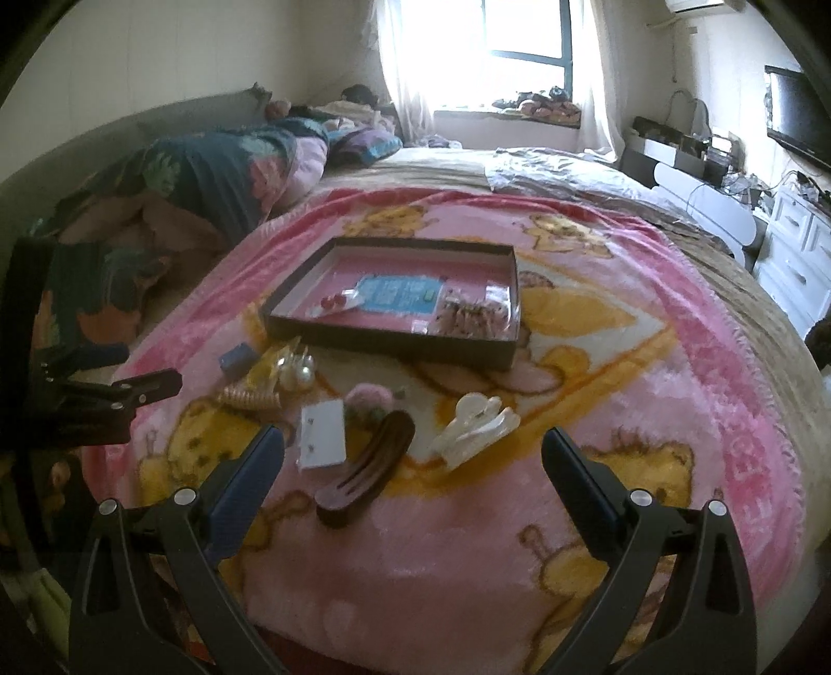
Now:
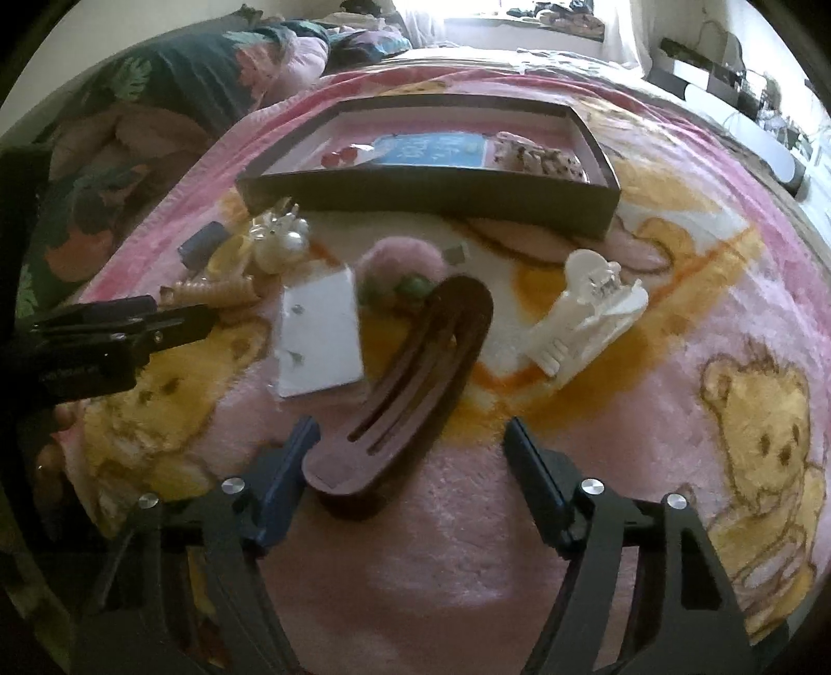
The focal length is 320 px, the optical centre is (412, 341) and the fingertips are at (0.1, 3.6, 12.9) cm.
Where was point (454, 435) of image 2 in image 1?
[390, 489]
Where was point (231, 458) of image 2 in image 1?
[273, 499]
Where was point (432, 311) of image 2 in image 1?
[384, 428]
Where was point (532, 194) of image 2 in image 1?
[457, 348]
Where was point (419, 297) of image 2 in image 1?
[378, 420]
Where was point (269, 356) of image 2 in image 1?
[293, 446]
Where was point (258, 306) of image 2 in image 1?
[282, 412]
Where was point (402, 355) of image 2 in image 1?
[366, 451]
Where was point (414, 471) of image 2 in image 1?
[368, 506]
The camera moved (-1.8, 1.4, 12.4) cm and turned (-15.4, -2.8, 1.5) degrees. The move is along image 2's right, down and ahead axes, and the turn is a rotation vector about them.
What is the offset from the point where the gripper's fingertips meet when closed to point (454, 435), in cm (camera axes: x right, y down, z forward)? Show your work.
Match in image 1: (390, 489)
Lens distortion: small
Corrected for the turn = (390, 489) rotated by (15.4, 2.8, -1.5) degrees = (409, 394)
Parallax in x = 409 − 454 = -45 px
Pixels from centre = 409 − 412 = -3 px
Depth = (focal length × move right − pixels from centre × move ahead) ÷ parallax = (320 × (-1.8) − (-3) × 12.4) ÷ (-45) = (-576 − (-37.2)) ÷ (-45) = -538.8 ÷ (-45) = 12.0 cm
Right of the camera ≈ 1.7 cm
Down from the camera ≈ 3.7 cm
From the fingertips = (right, down, depth) − fingertips = (1.7, 3.7, 12.0) − (0.1, 3.6, 12.9) = (1.6, 0.1, -0.9) cm
If I closed now, would that point be between the fingertips? yes
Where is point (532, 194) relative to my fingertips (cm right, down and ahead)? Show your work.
Match in image 1: (457, 348)
Lens distortion: too large to triangulate
Depth ≈ 17.4 cm
Right of the camera ≈ 7.5 cm
Down from the camera ≈ -9.1 cm
From the fingertips = (right, down, depth) − fingertips = (7.5, -9.1, 17.4) − (0.1, 3.6, 12.9) = (7.4, -12.7, 4.5) cm
If I closed now, would that point be between the fingertips? no
